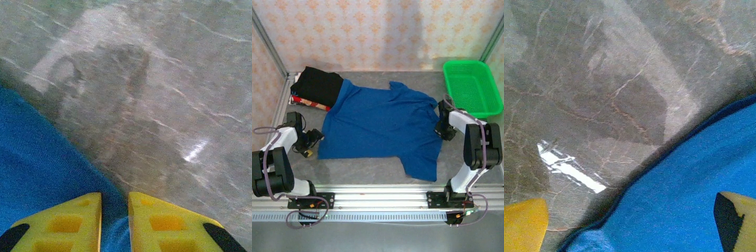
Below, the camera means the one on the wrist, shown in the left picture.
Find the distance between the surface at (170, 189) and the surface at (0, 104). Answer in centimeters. 8.1cm
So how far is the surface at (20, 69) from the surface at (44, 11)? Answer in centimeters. 2.4cm
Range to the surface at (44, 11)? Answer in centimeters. 7.4cm
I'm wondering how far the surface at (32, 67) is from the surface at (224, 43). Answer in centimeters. 7.6cm
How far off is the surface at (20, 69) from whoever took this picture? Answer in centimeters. 7.8cm
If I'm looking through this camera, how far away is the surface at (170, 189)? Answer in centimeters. 9.6cm
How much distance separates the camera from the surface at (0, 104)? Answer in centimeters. 7.7cm
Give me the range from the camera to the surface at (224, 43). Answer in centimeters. 8.2cm
